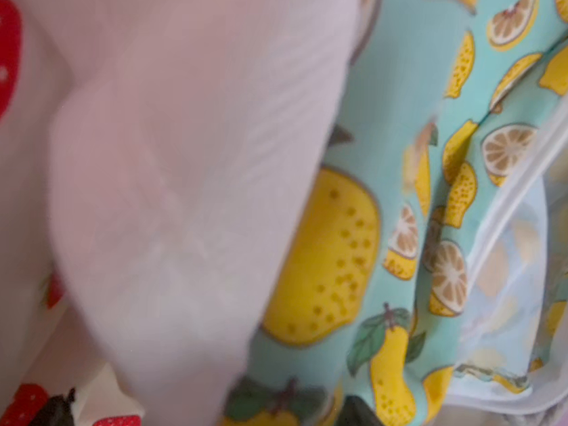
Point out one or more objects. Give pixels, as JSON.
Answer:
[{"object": "cream ruffle", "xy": [173, 154]}]

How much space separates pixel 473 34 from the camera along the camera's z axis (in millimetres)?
136

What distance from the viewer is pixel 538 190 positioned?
0.574 ft

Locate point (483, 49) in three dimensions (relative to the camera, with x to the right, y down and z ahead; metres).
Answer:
(0.059, -0.047, 0.142)

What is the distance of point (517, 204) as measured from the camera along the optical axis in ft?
0.515

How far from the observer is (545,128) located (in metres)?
0.152

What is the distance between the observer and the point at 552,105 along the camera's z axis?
0.497ft

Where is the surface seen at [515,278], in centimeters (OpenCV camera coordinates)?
(8.2, 2.0, 18.5)

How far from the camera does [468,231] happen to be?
0.504ft

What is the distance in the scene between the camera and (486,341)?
0.193 m

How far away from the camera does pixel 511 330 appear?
19.7 cm
